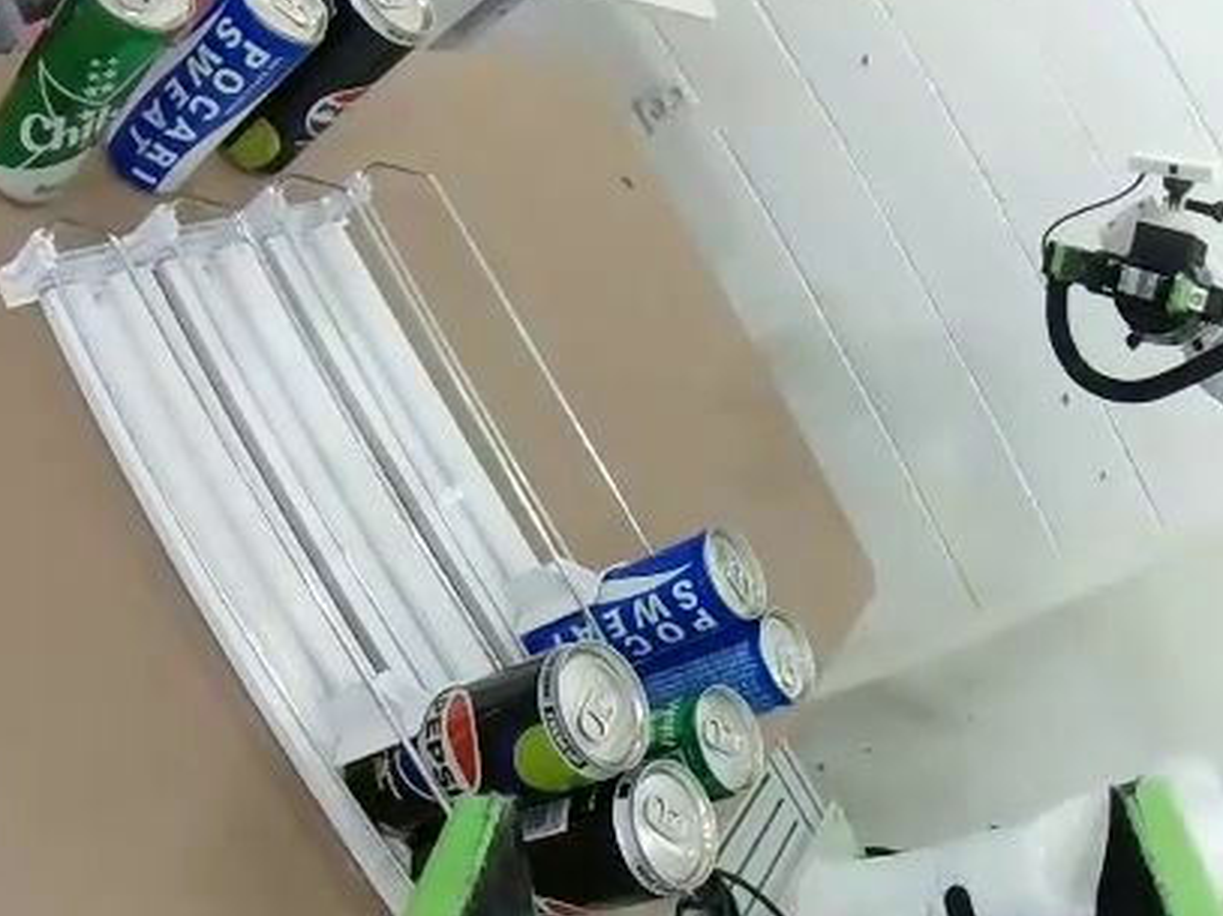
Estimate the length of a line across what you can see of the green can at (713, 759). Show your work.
Real size ≈ 4.7 cm
Opposite edges: (688, 700), (729, 797)
Size in pixels = √((729 - 688)² + (797 - 700)²) = 105 px
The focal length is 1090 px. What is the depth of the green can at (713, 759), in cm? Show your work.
Depth = focal length × real size / size in pixels = 1090 × 4.7 / 105 = 48.8 cm
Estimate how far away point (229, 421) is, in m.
0.500
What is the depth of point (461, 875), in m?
0.121
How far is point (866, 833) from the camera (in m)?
2.128
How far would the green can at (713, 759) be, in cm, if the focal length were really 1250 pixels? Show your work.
Depth = focal length × real size / size in pixels = 1250 × 4.7 / 105 = 56.0 cm
